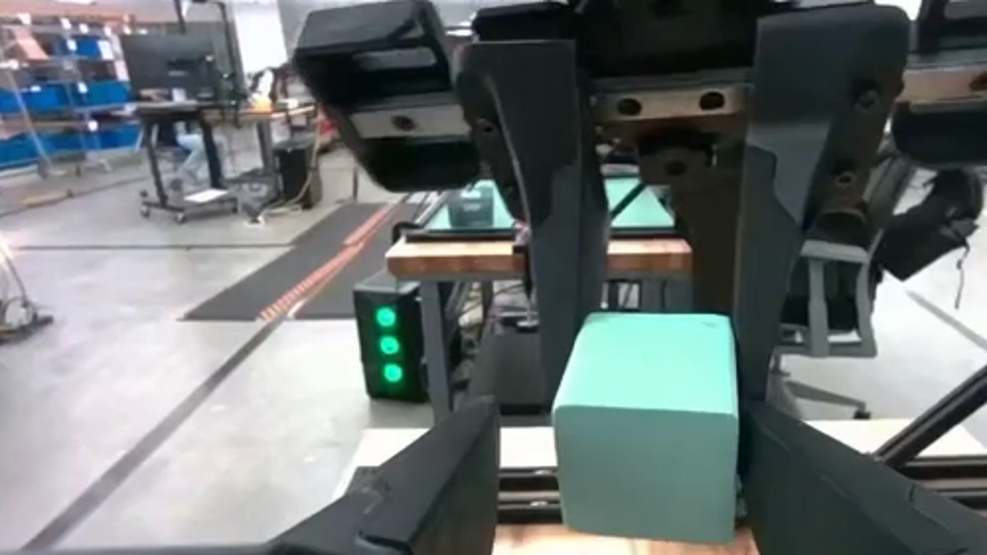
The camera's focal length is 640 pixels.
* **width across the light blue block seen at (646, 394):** 3 cm
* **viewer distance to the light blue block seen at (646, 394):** 11 cm
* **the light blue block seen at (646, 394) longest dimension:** 4 cm
